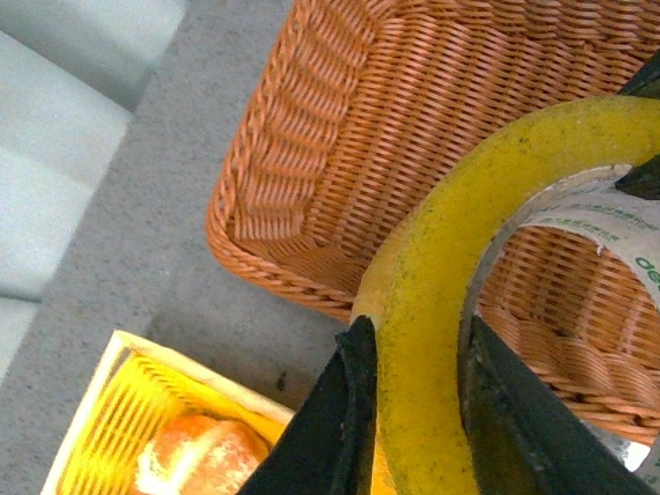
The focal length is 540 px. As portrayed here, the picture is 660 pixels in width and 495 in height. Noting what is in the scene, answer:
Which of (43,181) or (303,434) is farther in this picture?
(43,181)

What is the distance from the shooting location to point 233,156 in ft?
1.049

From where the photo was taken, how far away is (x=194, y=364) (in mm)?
301

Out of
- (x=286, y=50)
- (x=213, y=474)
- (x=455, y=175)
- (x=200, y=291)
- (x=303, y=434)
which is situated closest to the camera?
(x=303, y=434)

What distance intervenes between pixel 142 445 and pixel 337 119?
243mm

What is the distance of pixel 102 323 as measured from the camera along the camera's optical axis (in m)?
0.407

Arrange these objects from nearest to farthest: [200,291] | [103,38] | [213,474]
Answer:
[213,474]
[200,291]
[103,38]

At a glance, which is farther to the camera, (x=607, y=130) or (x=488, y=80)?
(x=488, y=80)

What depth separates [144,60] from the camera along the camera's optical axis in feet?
1.496

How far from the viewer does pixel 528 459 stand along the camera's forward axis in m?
0.068

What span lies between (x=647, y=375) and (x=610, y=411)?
5.2 centimetres

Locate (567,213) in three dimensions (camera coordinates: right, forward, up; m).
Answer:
(0.060, 0.133, 0.009)

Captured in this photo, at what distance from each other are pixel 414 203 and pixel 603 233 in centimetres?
19.1

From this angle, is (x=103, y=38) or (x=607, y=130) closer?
(x=607, y=130)

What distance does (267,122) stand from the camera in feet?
1.077

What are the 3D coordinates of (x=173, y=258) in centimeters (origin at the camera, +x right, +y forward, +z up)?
(-11.3, 39.9, -0.8)

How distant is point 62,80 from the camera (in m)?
0.393

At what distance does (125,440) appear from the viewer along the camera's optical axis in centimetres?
33.4

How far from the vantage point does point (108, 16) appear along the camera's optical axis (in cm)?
41.5

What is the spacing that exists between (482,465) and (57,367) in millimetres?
399

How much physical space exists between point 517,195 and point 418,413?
0.042 meters

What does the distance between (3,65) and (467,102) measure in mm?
296

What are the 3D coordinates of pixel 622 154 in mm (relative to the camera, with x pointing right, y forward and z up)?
(55, 98, 18)
